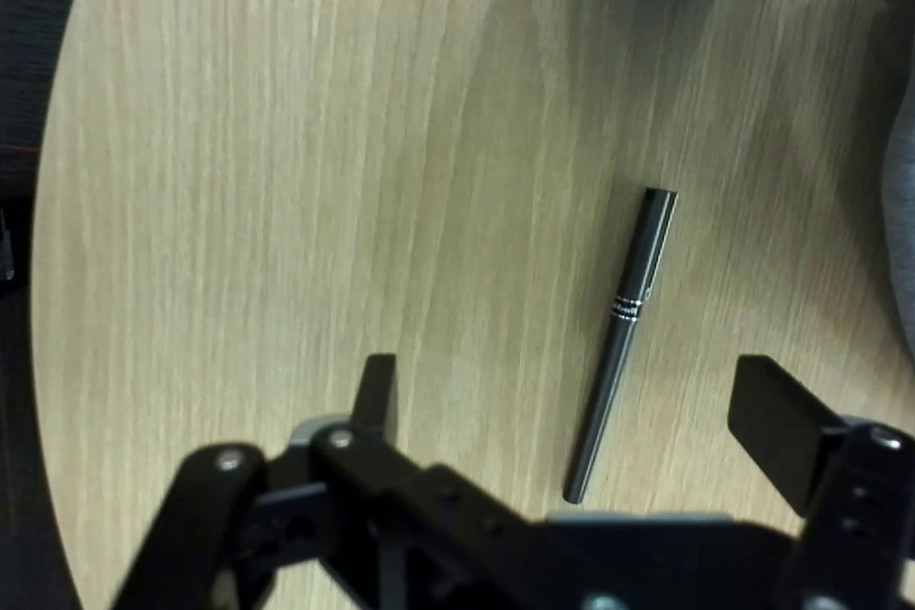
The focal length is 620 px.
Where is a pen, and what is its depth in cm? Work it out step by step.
Position in the image: (616, 352)
Endpoints: (574, 503), (662, 190)
Size in the image = √((662 - 574)² + (503 - 190)²) = 325 px
Real size ≈ 13.3 cm
Depth = focal length × real size / size in the image = 620 × 13.3 / 325 = 25.4 cm
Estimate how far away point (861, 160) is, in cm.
23.3
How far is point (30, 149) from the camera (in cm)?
94.6
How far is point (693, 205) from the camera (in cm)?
23.8
